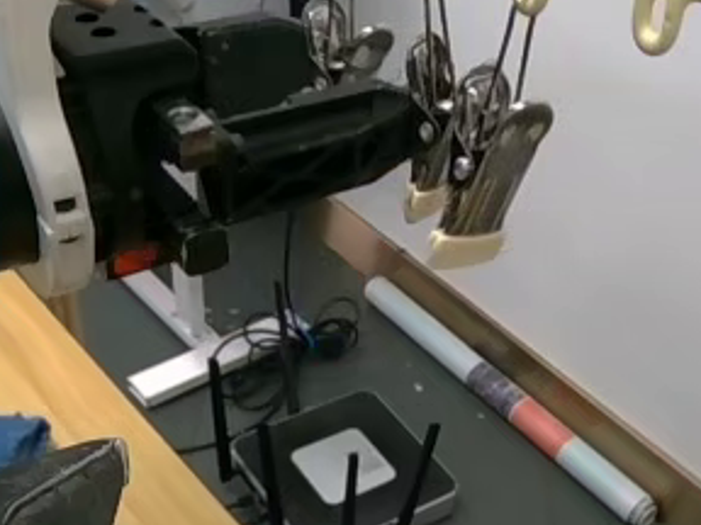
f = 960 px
Seen from the camera, point 69,64 lies at a depth of 21.7 centimetres.
Seen from the camera, point 295,139 lies at a depth of 23.5 centimetres.
Seen from the camera, point 310,472 lies at a depth of 115.1 centimetres.
Seen from the camera, point 137,103 lies at a depth of 22.6 centimetres.
Seen from the camera, point 324,149 lies at a depth of 23.8 centimetres.
Seen from the camera, point 159,509 lies at a depth of 41.0 centimetres.
From the lens, point 531,448 is about 127.5 centimetres away.
